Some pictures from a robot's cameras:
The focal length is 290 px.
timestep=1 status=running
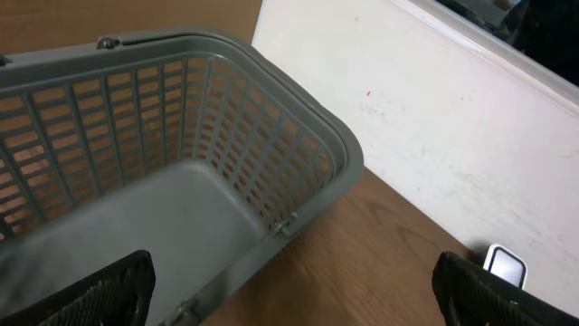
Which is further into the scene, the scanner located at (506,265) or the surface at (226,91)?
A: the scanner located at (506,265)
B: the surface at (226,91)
A
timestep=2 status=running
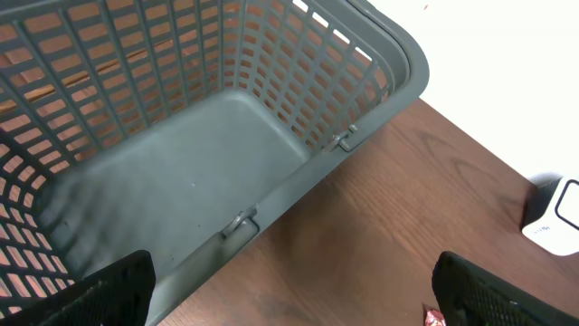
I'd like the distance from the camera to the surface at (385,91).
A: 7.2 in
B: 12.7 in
B
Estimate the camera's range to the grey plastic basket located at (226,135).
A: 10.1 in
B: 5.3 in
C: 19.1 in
C
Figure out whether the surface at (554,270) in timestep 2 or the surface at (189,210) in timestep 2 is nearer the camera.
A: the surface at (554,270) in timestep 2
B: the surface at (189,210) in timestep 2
B
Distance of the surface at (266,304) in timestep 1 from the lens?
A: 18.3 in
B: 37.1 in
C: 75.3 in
A
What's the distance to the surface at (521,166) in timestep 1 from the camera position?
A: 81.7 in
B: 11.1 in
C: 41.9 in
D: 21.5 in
D
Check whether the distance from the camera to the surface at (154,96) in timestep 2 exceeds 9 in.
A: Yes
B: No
A
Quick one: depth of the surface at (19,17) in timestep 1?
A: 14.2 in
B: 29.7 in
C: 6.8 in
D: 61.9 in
A
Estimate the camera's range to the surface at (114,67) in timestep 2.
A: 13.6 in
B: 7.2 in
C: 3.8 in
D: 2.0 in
A
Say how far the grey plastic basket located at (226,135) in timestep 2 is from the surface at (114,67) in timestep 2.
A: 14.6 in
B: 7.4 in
B
